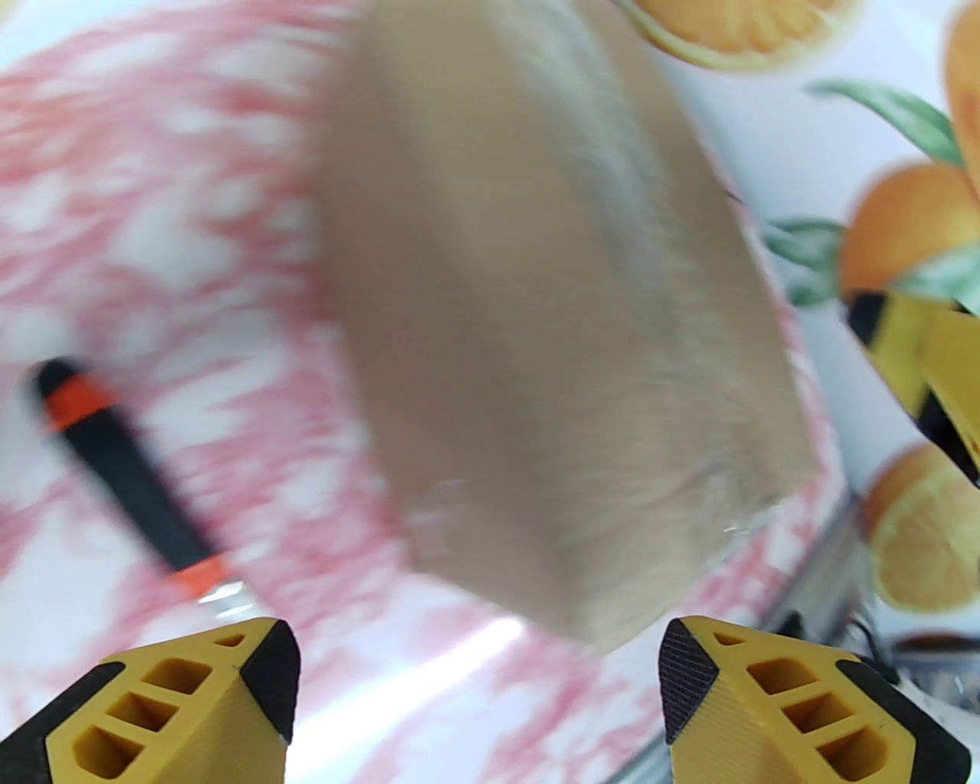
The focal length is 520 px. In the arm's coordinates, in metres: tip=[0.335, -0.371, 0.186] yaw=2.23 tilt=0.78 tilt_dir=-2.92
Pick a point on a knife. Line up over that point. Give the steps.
Knife: pixel (122, 460)
Spot straight below the gripper: (319, 552)
Offset right in the picture ≈ -0.104 m
Offset up in the picture ≈ 0.039 m
Picture right, in the arm's axes = (cos(yaw), sin(yaw)) = (cos(2.23), sin(2.23)) = (-0.612, 0.790)
Picture up, in the arm's axes = (-sin(yaw), cos(yaw)) = (-0.790, -0.612)
Move = offset right * picture right + offset up * picture up = -0.104 * (-0.612, 0.790) + 0.039 * (-0.790, -0.612) = (0.033, -0.106) m
Target = tip + move = (0.335, -0.371) + (0.033, -0.106) = (0.368, -0.477) m
Distance to move = sqrt(0.033^2 + (-0.106)^2) = 0.111 m
Lined up to begin with (within 0.02 m)? 0.111 >= 0.02, so no
